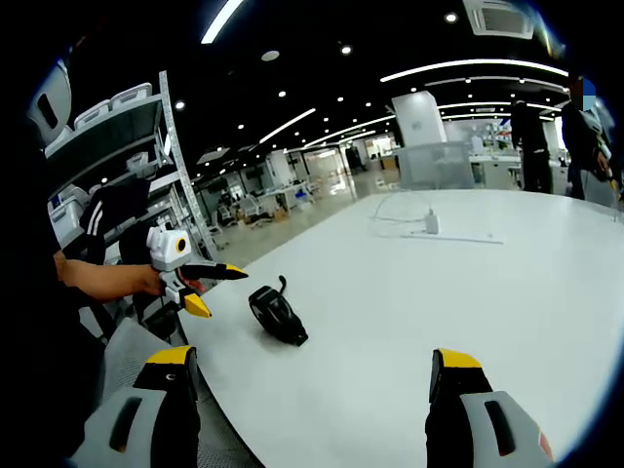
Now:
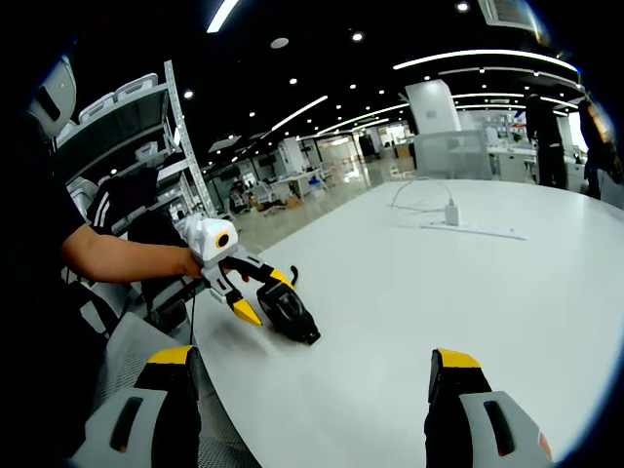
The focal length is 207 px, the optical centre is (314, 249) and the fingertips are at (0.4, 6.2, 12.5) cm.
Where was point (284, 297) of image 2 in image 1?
[274, 302]
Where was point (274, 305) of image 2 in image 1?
[265, 309]
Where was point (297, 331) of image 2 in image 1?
[287, 333]
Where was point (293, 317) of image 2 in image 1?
[283, 320]
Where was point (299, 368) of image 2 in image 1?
[291, 369]
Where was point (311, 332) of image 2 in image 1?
[300, 334]
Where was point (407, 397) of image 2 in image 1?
[403, 398]
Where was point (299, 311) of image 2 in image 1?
[288, 315]
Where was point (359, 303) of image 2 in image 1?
[344, 308]
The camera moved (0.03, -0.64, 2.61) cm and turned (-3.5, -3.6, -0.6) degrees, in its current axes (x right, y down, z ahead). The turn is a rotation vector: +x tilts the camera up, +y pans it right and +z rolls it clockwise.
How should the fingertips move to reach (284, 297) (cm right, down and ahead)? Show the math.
Same point in image 1: (274, 302)
Lens distortion: small
Without the rotation = (274, 302) rotated by (3.5, 3.6, 0.6) degrees = (287, 288)
Parallax in y = 288 - 297 = -9 px, too small to triangulate
Depth ~ 27.9 cm
Right of the camera ~ -4.1 cm
Down from the camera ~ 6.7 cm
From the fingertips = (right, down, depth) - fingertips = (-4.1, 6.7, 27.9) - (0.4, 6.2, 12.5) = (-4.5, 0.5, 15.4) cm
Between the fingers? no
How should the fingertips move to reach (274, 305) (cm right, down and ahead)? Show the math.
Same point in image 1: (265, 309)
Lens distortion: too large to triangulate
Depth ~ 27.8 cm
Right of the camera ~ -5.5 cm
Down from the camera ~ 7.9 cm
From the fingertips = (right, down, depth) - fingertips = (-5.5, 7.9, 27.8) - (0.4, 6.2, 12.5) = (-5.9, 1.7, 15.3) cm
Between the fingers? no
